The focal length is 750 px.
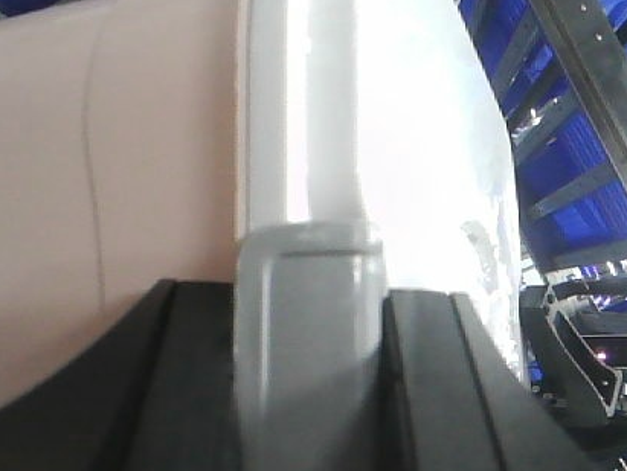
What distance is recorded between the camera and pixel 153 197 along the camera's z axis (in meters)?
0.120

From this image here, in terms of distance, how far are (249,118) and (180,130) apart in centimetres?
1.8

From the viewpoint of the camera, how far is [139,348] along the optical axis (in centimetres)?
9.4

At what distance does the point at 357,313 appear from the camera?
0.313 ft

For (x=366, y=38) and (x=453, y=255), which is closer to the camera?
(x=366, y=38)

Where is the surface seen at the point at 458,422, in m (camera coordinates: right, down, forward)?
(0.016, 0.020, 0.085)

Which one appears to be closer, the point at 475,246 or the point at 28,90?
the point at 28,90

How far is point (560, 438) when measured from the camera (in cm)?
8.4

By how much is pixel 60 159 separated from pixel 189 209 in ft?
0.125

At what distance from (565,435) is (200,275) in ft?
0.178

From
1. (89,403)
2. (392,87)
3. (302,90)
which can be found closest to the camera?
(89,403)

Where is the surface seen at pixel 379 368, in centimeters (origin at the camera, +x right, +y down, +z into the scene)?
(0.8, 1.7, 9.7)

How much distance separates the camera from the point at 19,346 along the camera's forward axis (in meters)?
0.132

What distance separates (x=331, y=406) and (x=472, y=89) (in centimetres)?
13.4

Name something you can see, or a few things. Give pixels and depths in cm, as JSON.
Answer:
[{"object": "glossy white lid", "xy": [360, 78], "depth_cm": 11.1}, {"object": "bin", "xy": [25, 198], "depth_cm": 13.9}]

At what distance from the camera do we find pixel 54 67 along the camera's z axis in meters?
0.145

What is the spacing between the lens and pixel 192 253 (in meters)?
0.114

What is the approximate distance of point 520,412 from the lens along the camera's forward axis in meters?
0.087
